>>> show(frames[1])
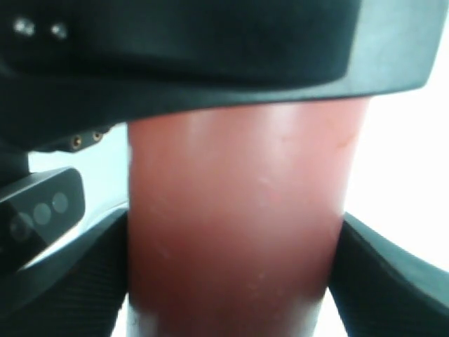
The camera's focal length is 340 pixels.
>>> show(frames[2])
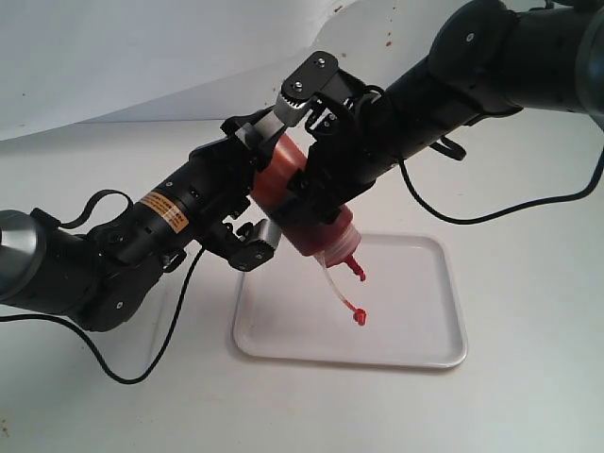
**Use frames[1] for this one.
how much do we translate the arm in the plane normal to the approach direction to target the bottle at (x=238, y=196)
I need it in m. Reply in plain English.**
0.001 meters right and 0.040 meters up, then it's aligned.

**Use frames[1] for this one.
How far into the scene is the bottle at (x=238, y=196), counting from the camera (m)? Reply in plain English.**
I'd say 0.072 meters.

